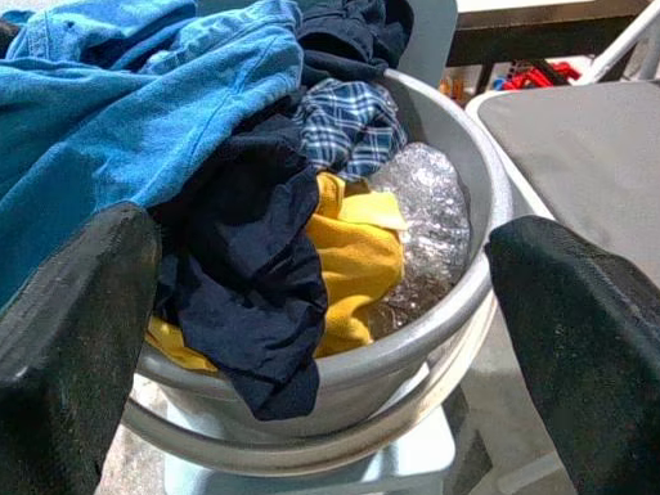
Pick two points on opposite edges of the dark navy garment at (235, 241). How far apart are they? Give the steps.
Real span ≈ 12.7 cm
Edges: (227, 139), (248, 405)
Span in the image = √((248 - 227)² + (405 - 139)²) = 267 px
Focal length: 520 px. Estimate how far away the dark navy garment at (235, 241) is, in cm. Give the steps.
Distance from the camera = focal length × real span / span in the image = 520 × 12.7 / 267 = 24.7 cm
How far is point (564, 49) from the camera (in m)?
0.91
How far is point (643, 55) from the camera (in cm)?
80.1
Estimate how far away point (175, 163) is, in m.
0.24
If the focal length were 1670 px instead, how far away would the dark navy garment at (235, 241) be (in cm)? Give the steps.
Distance from the camera = focal length × real span / span in the image = 1670 × 12.7 / 267 = 79.4 cm
